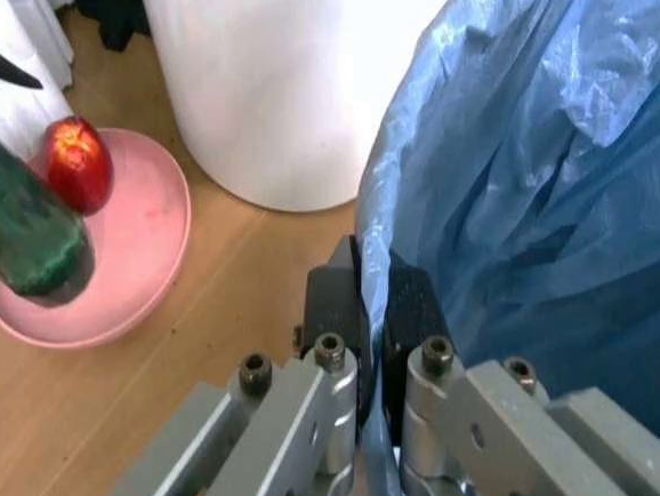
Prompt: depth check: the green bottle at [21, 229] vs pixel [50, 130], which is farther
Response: Pixel [50, 130].

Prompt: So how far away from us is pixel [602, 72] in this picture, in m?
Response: ~0.178 m.

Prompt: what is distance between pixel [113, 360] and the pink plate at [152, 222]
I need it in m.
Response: ~0.125 m.

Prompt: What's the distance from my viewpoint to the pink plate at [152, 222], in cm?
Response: ~43.7 cm.

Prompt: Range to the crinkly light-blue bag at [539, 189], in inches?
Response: ~8.3 in.

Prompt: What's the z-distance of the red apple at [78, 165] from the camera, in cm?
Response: ~38.3 cm.

